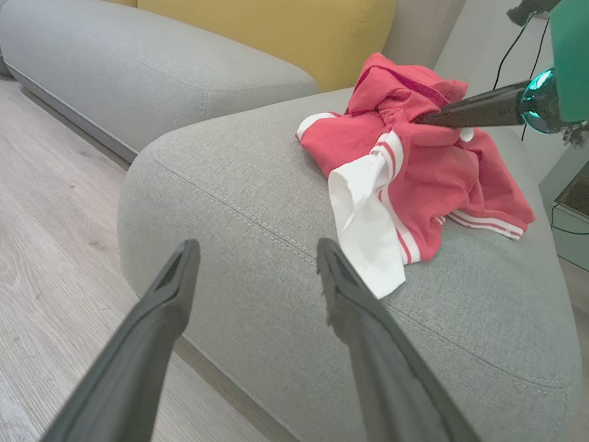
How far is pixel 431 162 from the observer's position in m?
0.297

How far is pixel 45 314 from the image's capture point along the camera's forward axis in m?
0.485

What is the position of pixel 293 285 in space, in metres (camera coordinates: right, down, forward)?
(-0.002, 0.061, 0.288)

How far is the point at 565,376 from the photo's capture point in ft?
0.872

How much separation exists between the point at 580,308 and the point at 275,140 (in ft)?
3.729

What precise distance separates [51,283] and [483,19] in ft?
5.285

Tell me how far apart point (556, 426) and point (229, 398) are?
0.404 m

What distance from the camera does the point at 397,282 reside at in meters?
0.273

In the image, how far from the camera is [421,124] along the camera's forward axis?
30.0 cm

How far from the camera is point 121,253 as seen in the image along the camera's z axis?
0.435 metres

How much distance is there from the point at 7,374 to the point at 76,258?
0.797 feet

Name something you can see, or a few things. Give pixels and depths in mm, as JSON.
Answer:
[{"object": "yellow back cushion", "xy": [274, 31], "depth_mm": 1063}, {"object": "grey upholstered sofa seat", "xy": [256, 185], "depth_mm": 334}]

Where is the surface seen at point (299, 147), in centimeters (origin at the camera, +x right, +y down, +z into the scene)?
(0.6, -9.9, 40.2)

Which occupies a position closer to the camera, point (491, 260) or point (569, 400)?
point (569, 400)

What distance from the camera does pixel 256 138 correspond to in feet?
1.330

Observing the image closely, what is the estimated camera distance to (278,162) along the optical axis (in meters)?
0.365

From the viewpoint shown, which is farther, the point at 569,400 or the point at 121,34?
the point at 121,34

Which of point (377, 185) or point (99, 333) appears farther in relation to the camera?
point (99, 333)
